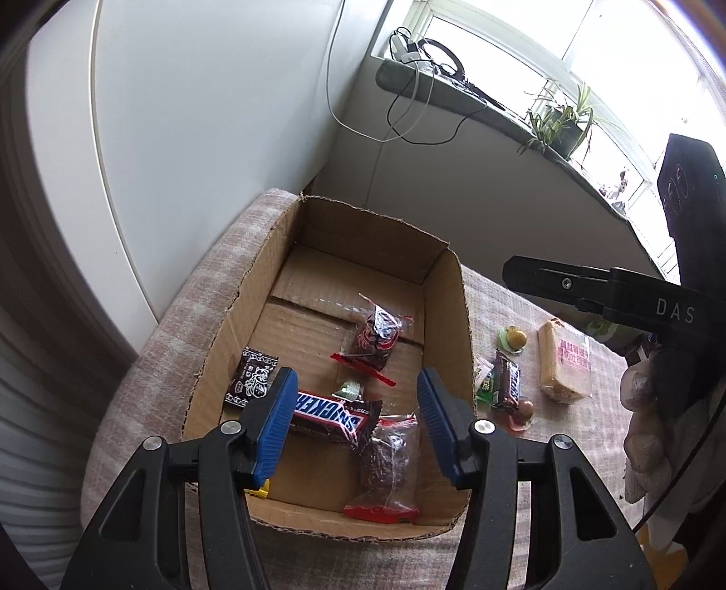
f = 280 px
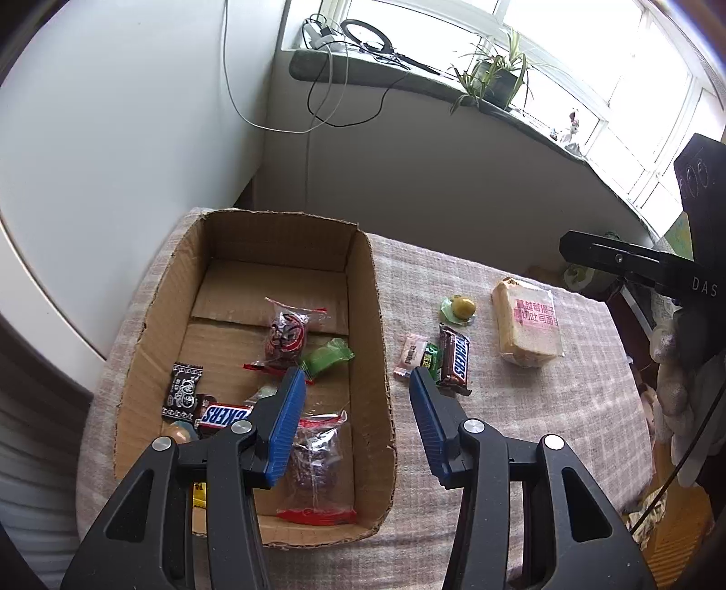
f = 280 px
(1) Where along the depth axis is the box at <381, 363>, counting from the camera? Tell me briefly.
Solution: It's about 0.188m away.
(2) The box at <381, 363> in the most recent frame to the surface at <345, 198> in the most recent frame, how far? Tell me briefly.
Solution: Looks like 0.618m.
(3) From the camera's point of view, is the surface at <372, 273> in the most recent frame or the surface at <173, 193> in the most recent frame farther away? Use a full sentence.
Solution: The surface at <173, 193> in the most recent frame sits farther back.
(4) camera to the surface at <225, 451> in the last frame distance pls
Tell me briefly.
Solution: Looks like 0.063m.
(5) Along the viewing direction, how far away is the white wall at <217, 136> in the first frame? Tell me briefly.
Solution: Around 0.189m.
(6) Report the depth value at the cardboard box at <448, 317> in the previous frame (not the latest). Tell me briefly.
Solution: Somewhere near 0.245m.
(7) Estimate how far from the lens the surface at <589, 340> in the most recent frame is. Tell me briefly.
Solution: Approximately 0.365m.
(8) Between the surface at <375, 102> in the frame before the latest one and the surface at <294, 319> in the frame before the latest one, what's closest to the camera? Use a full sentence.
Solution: It looks like the surface at <294, 319> in the frame before the latest one is nearer.
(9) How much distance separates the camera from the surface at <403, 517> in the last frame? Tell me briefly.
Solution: Roughly 0.173m from the viewpoint.
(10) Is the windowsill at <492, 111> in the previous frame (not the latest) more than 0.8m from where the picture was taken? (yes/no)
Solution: No
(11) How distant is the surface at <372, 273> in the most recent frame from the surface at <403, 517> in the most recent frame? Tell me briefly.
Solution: That's roughly 0.206m.
